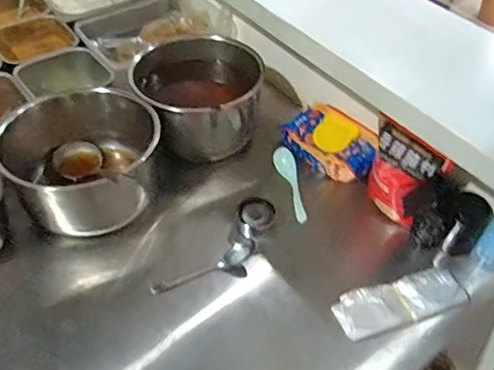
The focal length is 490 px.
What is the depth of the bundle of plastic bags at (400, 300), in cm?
75.5
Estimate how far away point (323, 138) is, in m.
0.95
